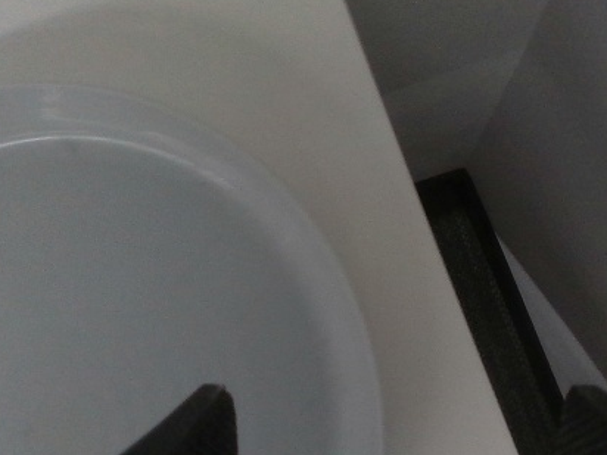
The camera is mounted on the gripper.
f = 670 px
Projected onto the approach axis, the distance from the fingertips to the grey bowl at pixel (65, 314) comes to 80 mm.
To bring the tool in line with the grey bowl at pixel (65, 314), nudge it left.
